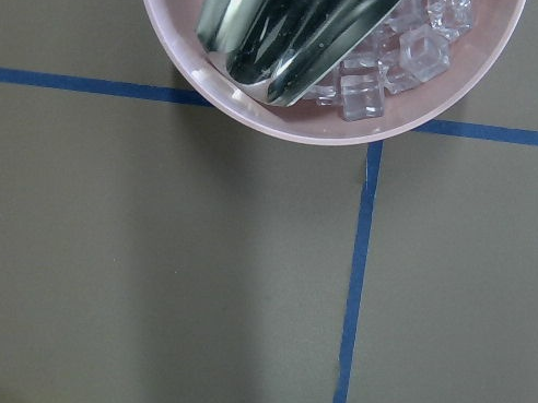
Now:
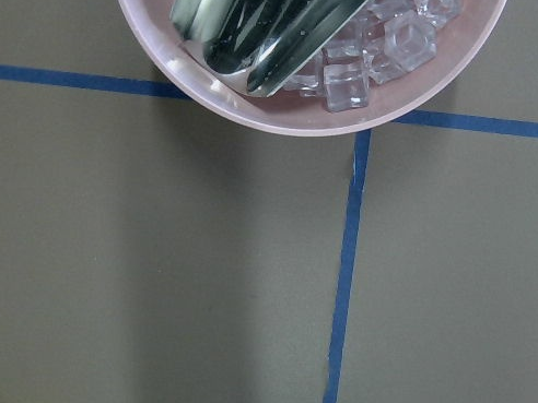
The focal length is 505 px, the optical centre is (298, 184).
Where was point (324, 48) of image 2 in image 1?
[342, 60]
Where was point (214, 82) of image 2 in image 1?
[236, 91]
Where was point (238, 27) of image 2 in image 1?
[260, 39]
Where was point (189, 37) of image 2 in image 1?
[213, 48]
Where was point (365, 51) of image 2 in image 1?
[381, 63]
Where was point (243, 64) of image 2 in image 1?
[263, 75]
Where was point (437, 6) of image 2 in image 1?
[451, 20]
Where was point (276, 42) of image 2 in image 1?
[295, 54]
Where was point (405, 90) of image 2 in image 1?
[419, 100]
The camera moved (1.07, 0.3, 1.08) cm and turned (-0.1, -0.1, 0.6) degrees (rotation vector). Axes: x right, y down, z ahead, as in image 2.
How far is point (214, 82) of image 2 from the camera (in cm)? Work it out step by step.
Match in image 1: (236, 91)
Lens distortion: small
Without the rotation = (236, 91) rotated by (0.1, 0.1, -0.6) degrees = (236, 91)
Parallax in x = 236 - 214 = 22 px
Pixels from centre = 236 - 298 = -62 px
Depth = (focal length * move right - pixels from centre * move ahead) / parallax = (505 * 1.07 - (-62) * 1.08) / 22 = (540.35 - (-66.96)) / 22 = 607.31 / 22 = 27.6 cm
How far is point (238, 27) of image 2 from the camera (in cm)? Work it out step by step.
Match in image 1: (260, 39)
Lens distortion: small
Without the rotation = (260, 39) rotated by (0.1, 0.1, -0.6) degrees = (259, 38)
Parallax in x = 259 - 238 = 21 px
Pixels from centre = 259 - 298 = -39 px
Depth = (focal length * move right - pixels from centre * move ahead) / parallax = (505 * 1.07 - (-39) * 1.08) / 21 = (540.35 - (-42.12)) / 21 = 582.47 / 21 = 27.7 cm
